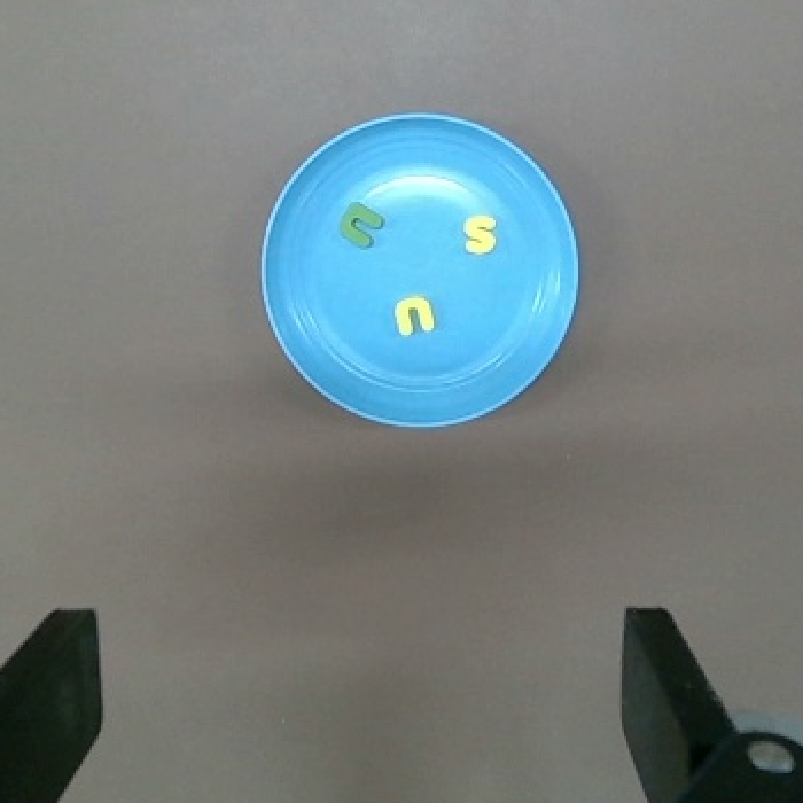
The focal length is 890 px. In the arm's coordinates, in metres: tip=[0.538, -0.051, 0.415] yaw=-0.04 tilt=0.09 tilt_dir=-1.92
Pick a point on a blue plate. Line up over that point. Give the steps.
Blue plate: pixel (421, 242)
Going straight down, the gripper lands at: (421, 277)
Offset right in the picture ≈ 0.000 m
Offset up in the picture ≈ 0.023 m
Picture right, in the arm's axes = (cos(yaw), sin(yaw)) = (cos(-0.04), sin(-0.04)) = (0.999, -0.040)
Picture up, in the arm's axes = (-sin(yaw), cos(yaw)) = (0.040, 0.999)
Move = offset right × picture right + offset up × picture up = 0.000 × (0.999, -0.040) + 0.023 × (0.040, 0.999) = (0.001, 0.023) m
Target = tip + move = (0.538, -0.051) + (0.001, 0.023) = (0.539, -0.028) m
Length of the move = √(0.001² + 0.023²) = 0.023 m
Lined up already (within 0.02 m)? 0.023 ≥ 0.02, so no
